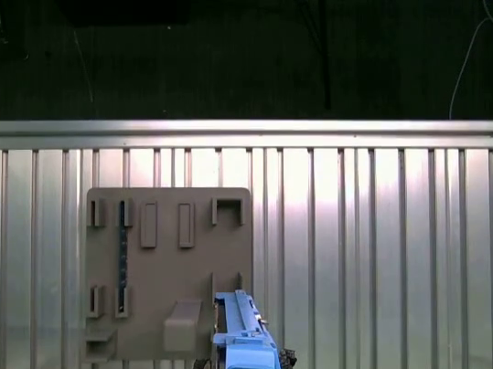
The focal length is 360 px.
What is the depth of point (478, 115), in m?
1.301
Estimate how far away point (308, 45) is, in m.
1.279
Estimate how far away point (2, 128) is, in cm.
46.2
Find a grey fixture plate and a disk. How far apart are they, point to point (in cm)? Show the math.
Grey fixture plate: pixel (171, 273), depth ≈ 45.1 cm
Disk: pixel (242, 353), depth ≈ 13.1 cm
Gap across the image ≈ 7.1 cm
Depth gap = 45.1 - 13.1 = 32.0 cm
Total distance = √(gap across the image² + depth gap²) = √(7.1² + 32.0²) = 32.8 cm
